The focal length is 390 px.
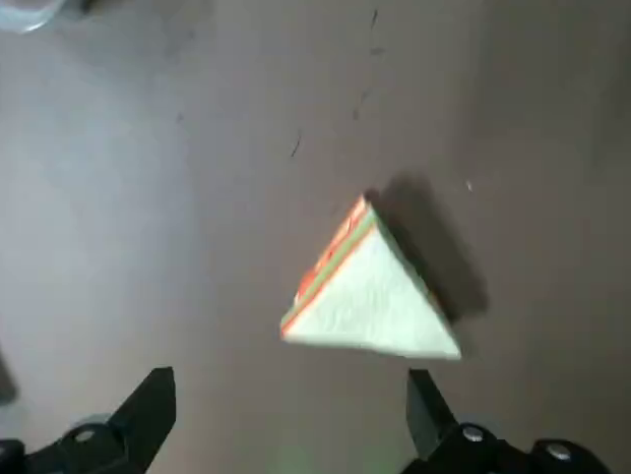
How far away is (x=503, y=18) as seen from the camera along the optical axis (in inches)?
9.52

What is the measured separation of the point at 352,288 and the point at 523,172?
0.497ft

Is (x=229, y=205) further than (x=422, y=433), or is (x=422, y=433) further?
(x=229, y=205)

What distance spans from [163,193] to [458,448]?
0.910 feet

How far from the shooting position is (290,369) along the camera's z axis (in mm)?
390

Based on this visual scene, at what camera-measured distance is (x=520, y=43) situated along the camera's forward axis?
0.248m

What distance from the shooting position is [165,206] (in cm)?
31.3

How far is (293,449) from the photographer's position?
446 millimetres

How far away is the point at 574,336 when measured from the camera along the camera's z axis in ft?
1.158

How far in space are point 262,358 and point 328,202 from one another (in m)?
0.176

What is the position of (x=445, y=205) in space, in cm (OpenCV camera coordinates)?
(10.0, -2.4, 30.2)

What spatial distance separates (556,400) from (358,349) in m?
0.209

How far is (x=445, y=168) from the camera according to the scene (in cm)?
28.8

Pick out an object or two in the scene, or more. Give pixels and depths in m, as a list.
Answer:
- sandwich (370, 289): 0.286 m

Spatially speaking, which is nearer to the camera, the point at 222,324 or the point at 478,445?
the point at 478,445

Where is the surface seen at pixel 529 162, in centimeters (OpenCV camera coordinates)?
(15.5, -5.4, 28.2)

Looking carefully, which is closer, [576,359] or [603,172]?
[603,172]

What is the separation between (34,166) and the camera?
0.302m
